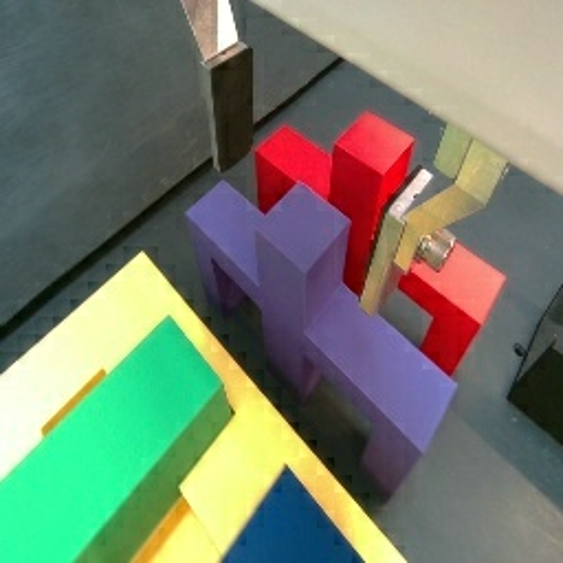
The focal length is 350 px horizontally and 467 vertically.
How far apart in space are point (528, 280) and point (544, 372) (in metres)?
0.09

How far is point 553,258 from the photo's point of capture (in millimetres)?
266

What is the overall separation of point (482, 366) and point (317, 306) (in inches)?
5.34

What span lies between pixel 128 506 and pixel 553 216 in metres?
0.35

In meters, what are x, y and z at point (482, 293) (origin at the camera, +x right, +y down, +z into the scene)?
(0.103, 0.004, 0.170)

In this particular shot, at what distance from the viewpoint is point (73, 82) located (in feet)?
0.86

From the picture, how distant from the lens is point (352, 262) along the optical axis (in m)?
0.21

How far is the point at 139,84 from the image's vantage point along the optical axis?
0.29m

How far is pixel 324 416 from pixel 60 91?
0.26 m

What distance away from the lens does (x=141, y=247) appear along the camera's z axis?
0.933 feet

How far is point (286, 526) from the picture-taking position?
0.366 ft

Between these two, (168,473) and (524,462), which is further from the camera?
(524,462)

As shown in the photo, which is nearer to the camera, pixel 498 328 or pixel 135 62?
pixel 498 328

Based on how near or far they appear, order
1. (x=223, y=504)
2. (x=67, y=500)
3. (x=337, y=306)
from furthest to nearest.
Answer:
(x=337, y=306), (x=223, y=504), (x=67, y=500)

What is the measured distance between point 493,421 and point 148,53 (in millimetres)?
331

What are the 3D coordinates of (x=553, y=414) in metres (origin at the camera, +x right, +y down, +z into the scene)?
(0.159, 0.056, 0.195)

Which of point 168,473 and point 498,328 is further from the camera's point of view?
point 498,328

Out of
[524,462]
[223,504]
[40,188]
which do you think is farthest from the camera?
[40,188]

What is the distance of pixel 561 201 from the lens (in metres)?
0.30

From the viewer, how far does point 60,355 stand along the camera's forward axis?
175 mm

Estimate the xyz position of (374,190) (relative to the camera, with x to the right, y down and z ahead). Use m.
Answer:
(0.050, -0.035, 0.172)

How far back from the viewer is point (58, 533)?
113mm

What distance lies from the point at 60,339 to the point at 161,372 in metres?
0.08
